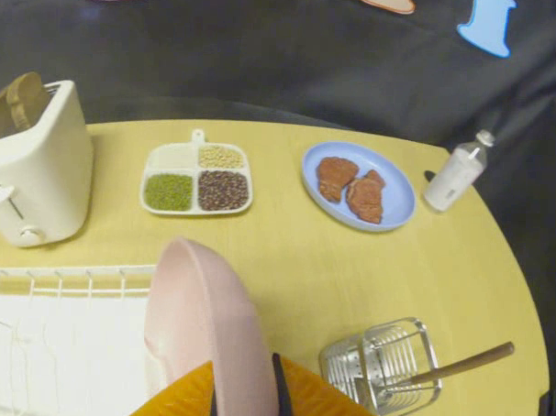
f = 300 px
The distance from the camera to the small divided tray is 43.5 cm.
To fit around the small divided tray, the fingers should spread 16.1 cm.
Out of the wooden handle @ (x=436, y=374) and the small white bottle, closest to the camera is the wooden handle.
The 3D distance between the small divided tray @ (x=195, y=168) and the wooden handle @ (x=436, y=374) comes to 42.8 cm.
